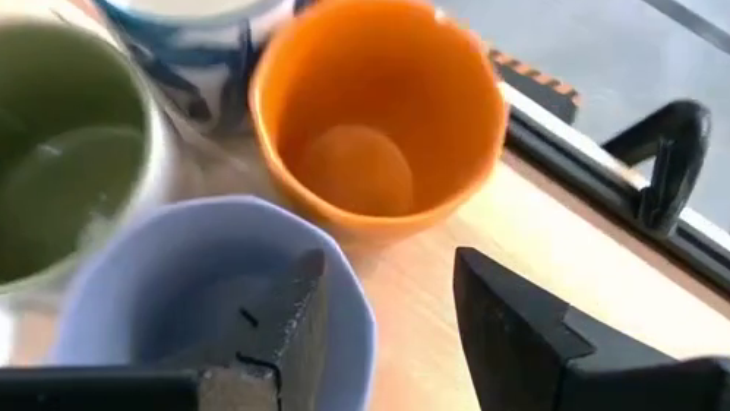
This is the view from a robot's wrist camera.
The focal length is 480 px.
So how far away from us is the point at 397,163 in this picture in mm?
Along the camera's viewing axis, the point at 397,163 is 248 mm out.
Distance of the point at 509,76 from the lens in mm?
The point at 509,76 has a depth from the camera of 1352 mm.
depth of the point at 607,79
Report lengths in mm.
The camera sees the point at 607,79 at a depth of 1435 mm.
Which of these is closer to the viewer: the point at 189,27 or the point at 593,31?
From the camera's viewpoint, the closer of the point at 189,27 and the point at 593,31 is the point at 189,27.
